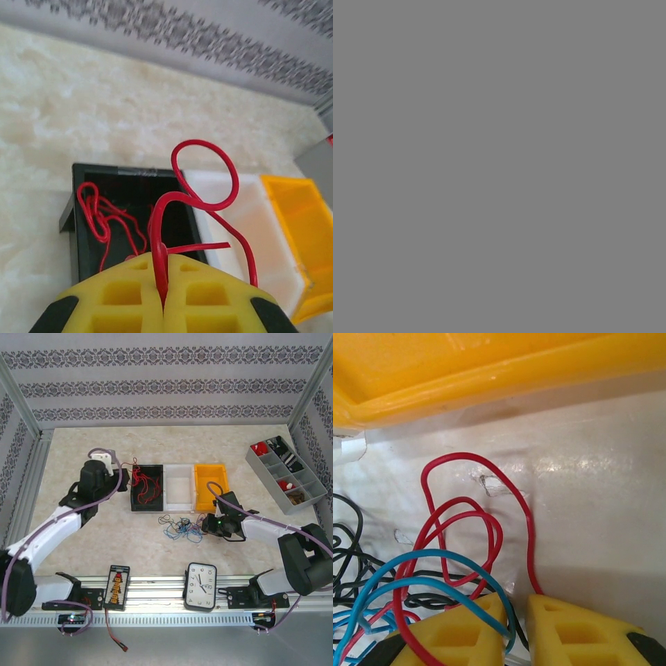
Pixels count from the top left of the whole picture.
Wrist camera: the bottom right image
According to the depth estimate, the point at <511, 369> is 4.8 cm from the camera.
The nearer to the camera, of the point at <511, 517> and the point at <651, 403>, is the point at <651, 403>.
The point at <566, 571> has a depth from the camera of 8.3 cm.
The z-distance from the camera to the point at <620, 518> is 7.3 cm.
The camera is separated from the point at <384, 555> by 12.5 cm.
